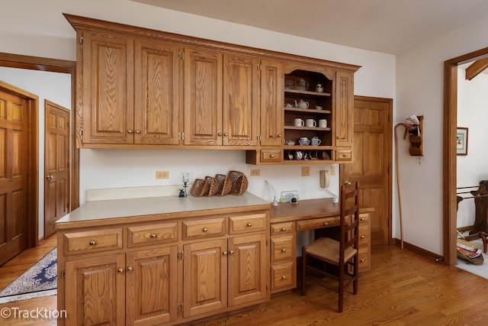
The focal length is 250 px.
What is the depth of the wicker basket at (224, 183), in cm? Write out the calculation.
Edge pixels: (222, 174), (222, 196)
Physical size ≈ 22.3 cm
Apparent size = 196 − 174 = 22 px
Distance from the camera = focal length × physical size ÷ apparent size = 250 × 22.3 ÷ 22 = 253.4 cm
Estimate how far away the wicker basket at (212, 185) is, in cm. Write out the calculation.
Edge pixels: (210, 176), (210, 196)
Physical size ≈ 20.6 cm
Apparent size = 196 − 176 = 20 px
Distance from the camera = focal length × physical size ÷ apparent size = 250 × 20.6 ÷ 20 = 257.5 cm
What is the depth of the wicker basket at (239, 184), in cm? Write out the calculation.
Edge pixels: (238, 171), (238, 195)
Physical size ≈ 25.7 cm
Apparent size = 195 − 171 = 24 px
Distance from the camera = focal length × physical size ÷ apparent size = 250 × 25.7 ÷ 24 = 267.7 cm
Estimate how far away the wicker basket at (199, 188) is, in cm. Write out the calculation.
Edge pixels: (198, 178), (198, 196)
Physical size ≈ 18.5 cm
Apparent size = 196 − 178 = 18 px
Distance from the camera = focal length × physical size ÷ apparent size = 250 × 18.5 ÷ 18 = 256.9 cm
